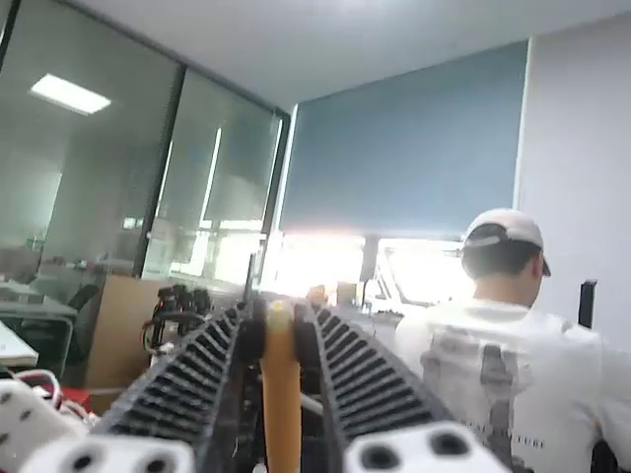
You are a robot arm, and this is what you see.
**Question:** Find the true width of the flat ceiling light panel @ [70, 94]. [meters] Tell me briefly.
**Answer:** Probably around 0.15 meters.

**Question:** From where this photo was taken, how far away is the flat ceiling light panel @ [70, 94]? [meters] Tell me briefly.
**Answer:** 2.54 meters, roughly.

**Question:** Let me know the depth of the blue roller blind @ [404, 147]. [meters] Answer in a sentence.
**Answer:** The depth is 2.59 meters.

